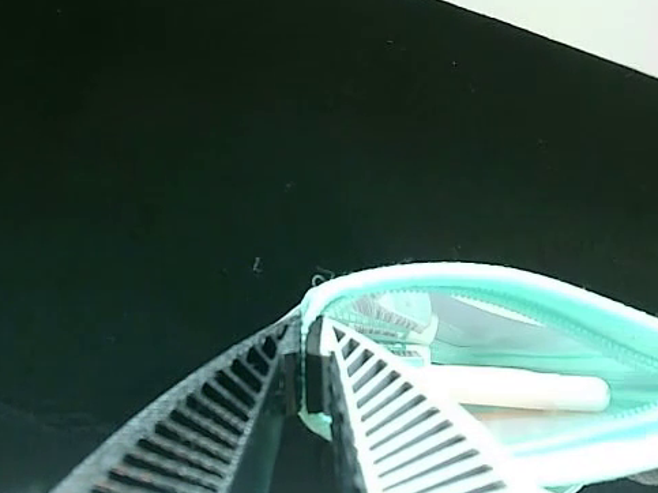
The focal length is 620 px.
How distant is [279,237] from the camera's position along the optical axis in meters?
0.27

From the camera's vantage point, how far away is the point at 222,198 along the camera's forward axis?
0.27 meters

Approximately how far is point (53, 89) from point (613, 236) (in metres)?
0.27

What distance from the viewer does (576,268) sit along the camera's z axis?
0.30 meters

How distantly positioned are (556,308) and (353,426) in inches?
3.15

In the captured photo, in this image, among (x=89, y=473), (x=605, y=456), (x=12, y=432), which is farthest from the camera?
(x=12, y=432)

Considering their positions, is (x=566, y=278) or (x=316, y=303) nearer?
(x=316, y=303)

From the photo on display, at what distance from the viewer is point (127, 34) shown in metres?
0.26

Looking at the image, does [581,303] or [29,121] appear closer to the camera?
[581,303]

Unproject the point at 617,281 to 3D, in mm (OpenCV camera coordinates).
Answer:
(143, 17, 304)

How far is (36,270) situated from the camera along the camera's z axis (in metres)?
0.26

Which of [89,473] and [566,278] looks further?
[566,278]

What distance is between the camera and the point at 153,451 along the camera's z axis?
9.1cm

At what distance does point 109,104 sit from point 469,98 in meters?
0.16

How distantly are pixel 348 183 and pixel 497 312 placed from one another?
0.429ft

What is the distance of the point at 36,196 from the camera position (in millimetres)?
257

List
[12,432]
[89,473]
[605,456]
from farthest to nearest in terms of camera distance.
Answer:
[12,432] > [605,456] > [89,473]

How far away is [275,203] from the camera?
0.27 metres

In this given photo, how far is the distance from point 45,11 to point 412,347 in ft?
0.68

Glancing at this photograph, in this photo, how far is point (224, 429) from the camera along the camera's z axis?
9.9 centimetres

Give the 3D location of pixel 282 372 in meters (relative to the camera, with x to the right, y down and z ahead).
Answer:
(-0.009, 0.025, 0.123)

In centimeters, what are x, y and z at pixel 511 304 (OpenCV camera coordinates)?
(4.7, 1.5, 15.8)

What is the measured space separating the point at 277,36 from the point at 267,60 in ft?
0.04
